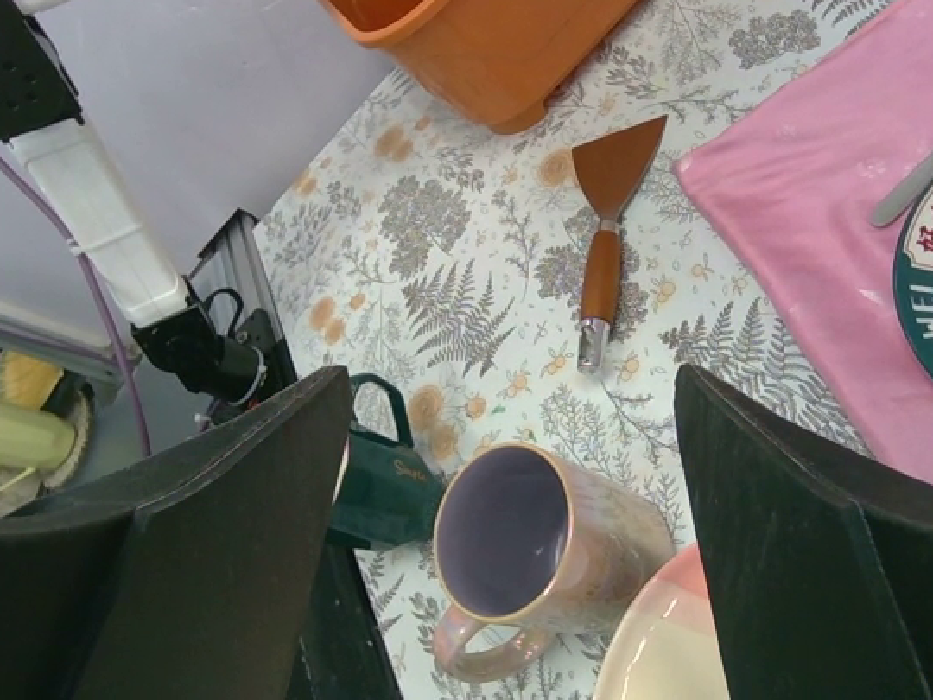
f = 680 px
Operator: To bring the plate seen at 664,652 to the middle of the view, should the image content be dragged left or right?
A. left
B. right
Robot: A
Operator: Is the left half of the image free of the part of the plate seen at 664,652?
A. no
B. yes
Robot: B
